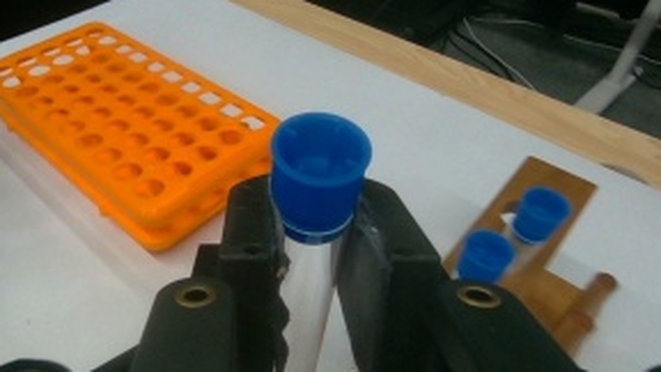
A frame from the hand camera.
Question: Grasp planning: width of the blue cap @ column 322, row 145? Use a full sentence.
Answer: The blue cap @ column 322, row 145 has a width of 0.5 in.

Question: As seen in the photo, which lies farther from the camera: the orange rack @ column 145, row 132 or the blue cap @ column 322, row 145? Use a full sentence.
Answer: In terms of distance to the camera, between the orange rack @ column 145, row 132 and the blue cap @ column 322, row 145 the larger belongs to the orange rack.

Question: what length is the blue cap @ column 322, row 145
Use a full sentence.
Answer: The overall length of the blue cap @ column 322, row 145 works out to 0.8 in.

